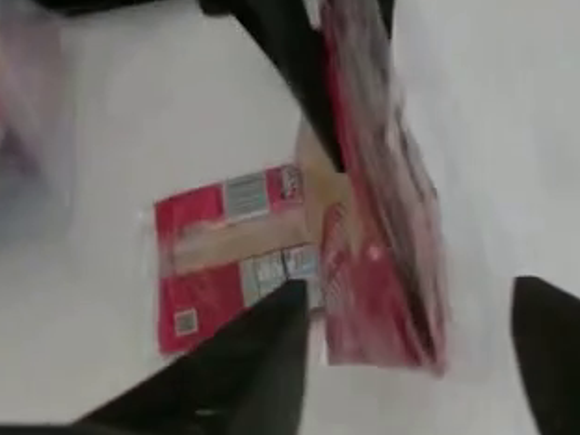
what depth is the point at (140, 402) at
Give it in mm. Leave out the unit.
64
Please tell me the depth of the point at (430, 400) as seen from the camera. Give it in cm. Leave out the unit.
29.4
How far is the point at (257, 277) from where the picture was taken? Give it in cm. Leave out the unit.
33.7
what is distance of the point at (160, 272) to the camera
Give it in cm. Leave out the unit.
35.6
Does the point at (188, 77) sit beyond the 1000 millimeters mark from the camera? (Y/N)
N
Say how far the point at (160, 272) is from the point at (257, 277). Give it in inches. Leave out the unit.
2.3
